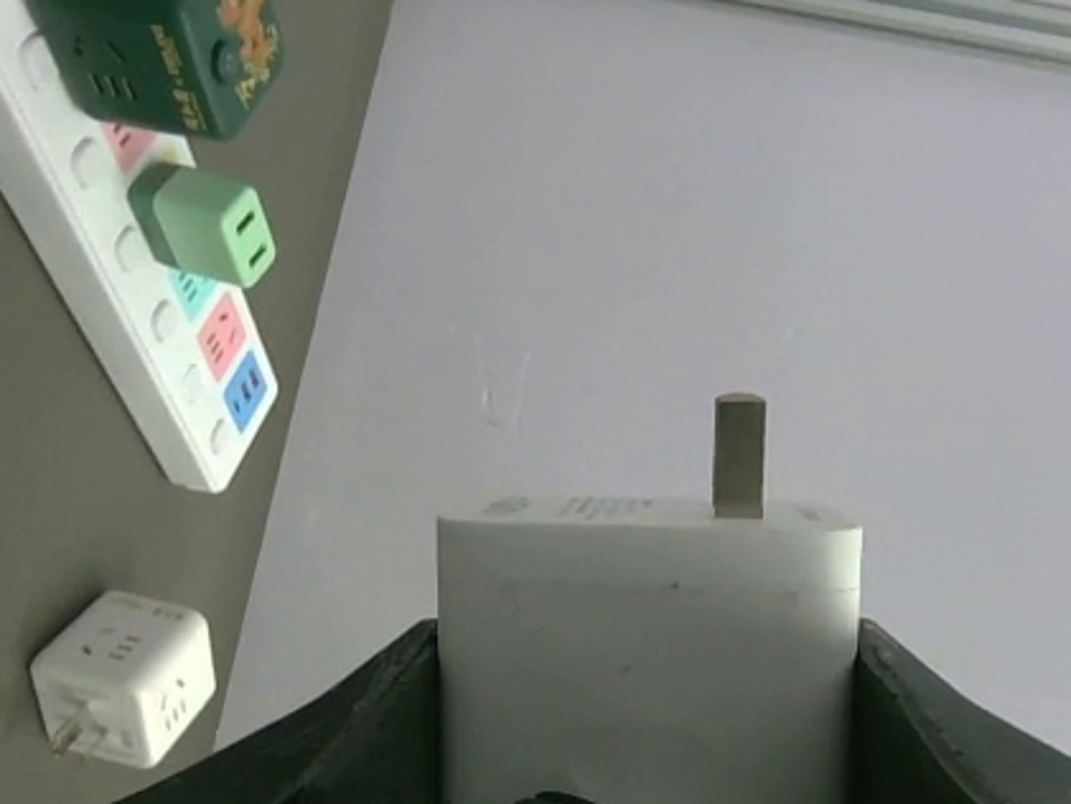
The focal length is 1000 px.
To guide a person at the camera from the metal prong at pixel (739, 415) to the white plug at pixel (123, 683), do I say go right or left? Answer: left
Suppose a robot labels objects in order along a horizontal pass, and the metal prong gets a later label than the white plug. Did it start at the right or left? Answer: left
Would the lens need a longer focus distance for the white plug than for the metal prong? Answer: yes
